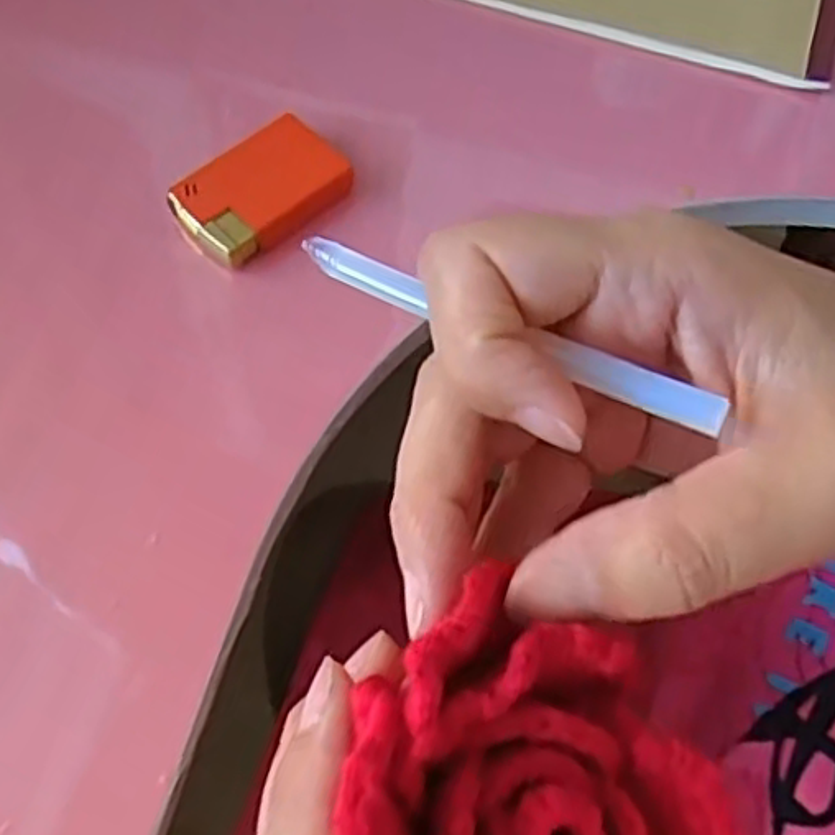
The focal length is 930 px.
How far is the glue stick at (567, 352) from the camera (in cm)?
18.5
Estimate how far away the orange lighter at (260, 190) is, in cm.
32.9
